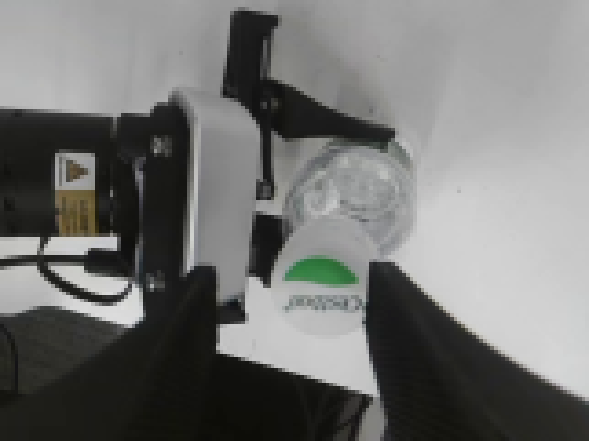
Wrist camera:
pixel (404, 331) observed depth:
8.8 cm
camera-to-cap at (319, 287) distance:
13.1 cm
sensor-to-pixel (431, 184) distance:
28.9 cm
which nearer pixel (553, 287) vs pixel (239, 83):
pixel (239, 83)
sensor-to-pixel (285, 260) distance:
13.2 cm
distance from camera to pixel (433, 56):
26.7 cm
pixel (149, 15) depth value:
29.9 cm
